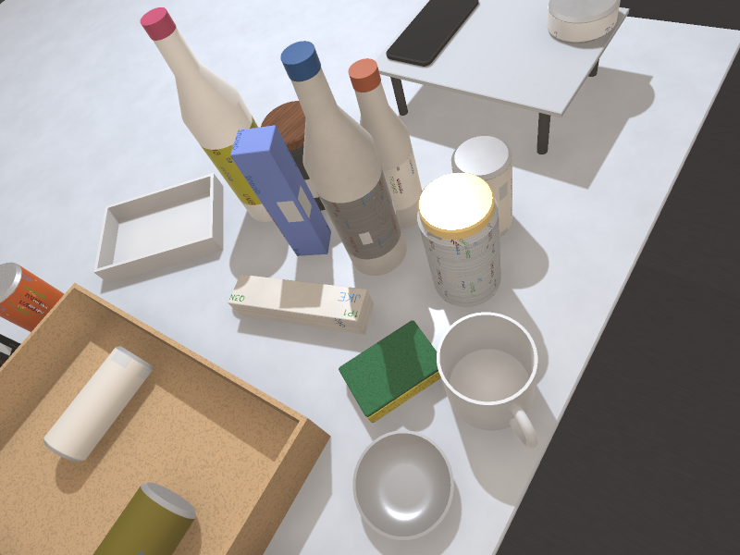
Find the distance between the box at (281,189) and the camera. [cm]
From where the picture was taken, the box at (281,189) is about 56.6 cm away.
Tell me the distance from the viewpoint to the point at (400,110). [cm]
The distance from the camera to the point at (400,110) comes out to 77.6 cm.
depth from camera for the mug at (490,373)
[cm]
The mug at (490,373) sits 53.6 cm from the camera.
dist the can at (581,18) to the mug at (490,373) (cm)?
The distance separating the can at (581,18) and the mug at (490,373) is roughly 44.8 cm.
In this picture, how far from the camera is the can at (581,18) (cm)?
Relative to the camera, the can at (581,18) sits at a depth of 60.9 cm.
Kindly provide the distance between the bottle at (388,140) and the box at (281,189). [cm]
The bottle at (388,140) and the box at (281,189) sit about 13.3 cm from each other.
